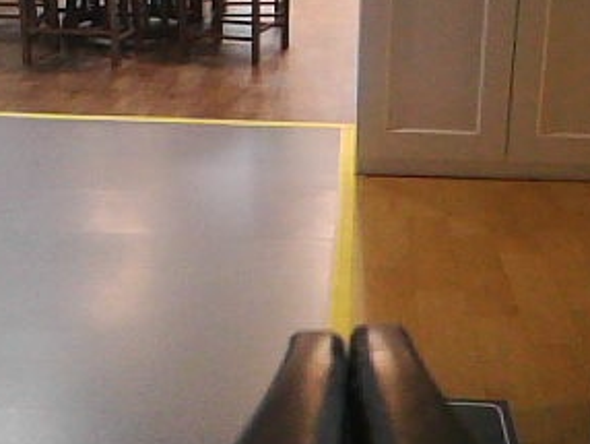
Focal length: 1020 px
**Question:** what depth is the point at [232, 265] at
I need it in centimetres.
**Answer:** 254.5 cm.

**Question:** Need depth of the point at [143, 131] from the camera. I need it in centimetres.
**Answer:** 359.4 cm.

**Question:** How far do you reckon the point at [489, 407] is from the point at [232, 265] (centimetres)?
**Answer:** 83.5 cm.

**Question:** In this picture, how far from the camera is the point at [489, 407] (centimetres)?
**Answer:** 193.9 cm.

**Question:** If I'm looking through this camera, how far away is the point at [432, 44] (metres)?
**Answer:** 3.032 m.

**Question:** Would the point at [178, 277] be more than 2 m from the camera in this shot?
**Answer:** Yes.

